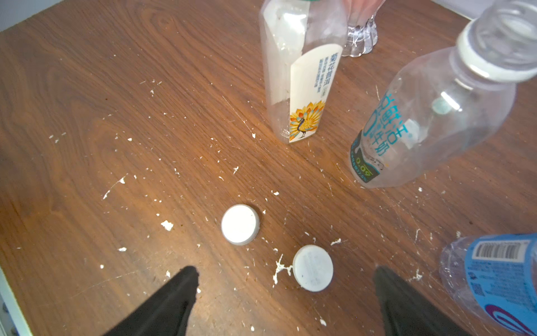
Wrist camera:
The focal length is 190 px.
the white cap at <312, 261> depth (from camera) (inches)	7.7
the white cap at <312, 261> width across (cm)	4.1
